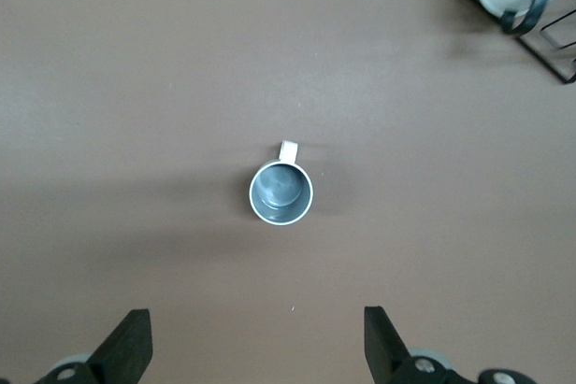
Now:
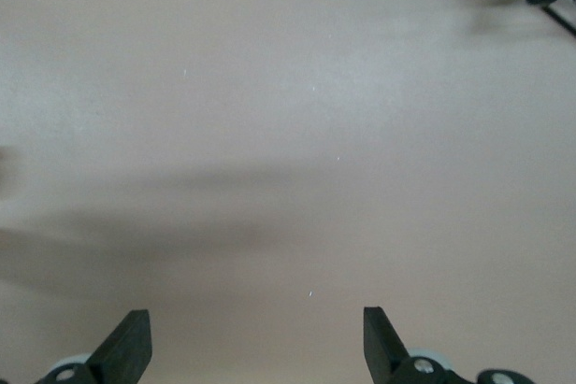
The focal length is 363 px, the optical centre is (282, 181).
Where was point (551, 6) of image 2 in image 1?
[522, 36]
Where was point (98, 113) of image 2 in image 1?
[78, 123]
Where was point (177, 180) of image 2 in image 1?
[159, 194]
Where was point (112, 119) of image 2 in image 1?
[93, 130]
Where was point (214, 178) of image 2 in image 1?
[198, 192]
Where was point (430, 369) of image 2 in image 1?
on the gripper
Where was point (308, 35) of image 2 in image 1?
[294, 52]
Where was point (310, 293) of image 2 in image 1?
[293, 308]
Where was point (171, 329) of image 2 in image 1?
hidden
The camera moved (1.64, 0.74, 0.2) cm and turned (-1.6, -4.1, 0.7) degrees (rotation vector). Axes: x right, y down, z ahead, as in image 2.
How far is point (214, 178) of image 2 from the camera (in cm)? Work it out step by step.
In image 1: (198, 192)
Lens distortion: small
Without the rotation = (198, 192) rotated by (1.6, 4.1, -0.7) degrees = (225, 183)
Shift in x = 225 - 214 = 11 px
Pixels from centre = 225 - 282 = -57 px
Depth = (focal length × move right - pixels from centre × move ahead) / shift = (363 × 1.64 - (-57) × 0.2) / 11 = (595.32 - (-11.4)) / 11 = 606.72 / 11 = 55.2 cm
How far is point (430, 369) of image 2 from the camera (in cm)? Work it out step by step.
In image 1: it moves with the camera, so can't triangulate
Depth by eye ≈ 10.1 cm
